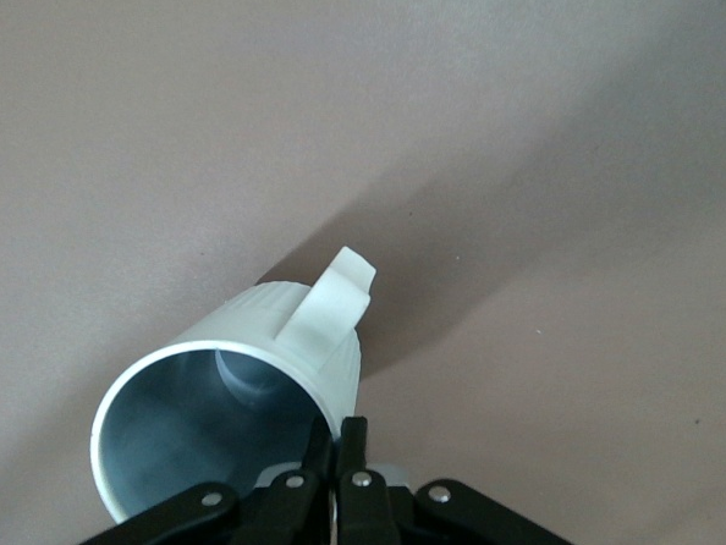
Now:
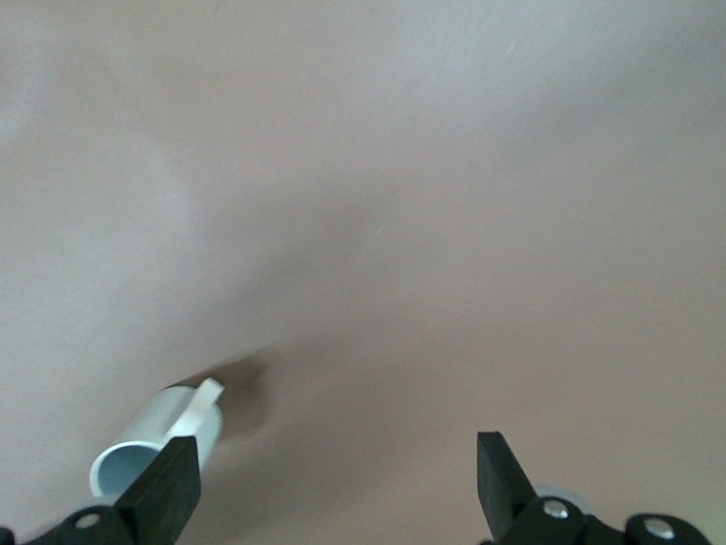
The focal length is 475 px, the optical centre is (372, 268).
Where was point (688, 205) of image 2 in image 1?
out of view
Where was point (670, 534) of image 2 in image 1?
on the gripper
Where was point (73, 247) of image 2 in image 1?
[46, 35]
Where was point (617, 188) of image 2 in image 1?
out of view
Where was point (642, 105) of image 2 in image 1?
out of view
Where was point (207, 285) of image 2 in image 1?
[306, 60]
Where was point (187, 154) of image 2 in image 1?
out of view
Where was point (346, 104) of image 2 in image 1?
out of view
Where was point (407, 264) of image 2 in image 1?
out of view
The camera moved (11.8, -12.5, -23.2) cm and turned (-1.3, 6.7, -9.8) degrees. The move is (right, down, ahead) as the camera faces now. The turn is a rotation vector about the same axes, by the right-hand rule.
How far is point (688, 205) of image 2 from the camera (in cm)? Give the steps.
In image 1: out of view, so can't triangulate
Depth by eye: about 42.3 cm
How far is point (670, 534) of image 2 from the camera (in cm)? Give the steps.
In image 1: it moves with the camera, so can't triangulate
Depth by eye: about 9.2 cm
